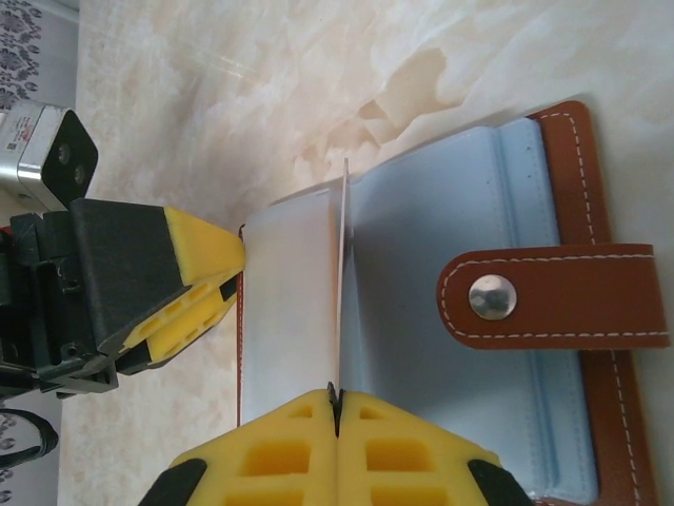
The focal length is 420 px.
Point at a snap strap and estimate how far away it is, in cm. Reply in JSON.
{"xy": [491, 297], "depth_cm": 9.5}
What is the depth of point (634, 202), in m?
0.098
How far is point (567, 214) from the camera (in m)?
0.102
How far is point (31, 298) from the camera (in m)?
0.151
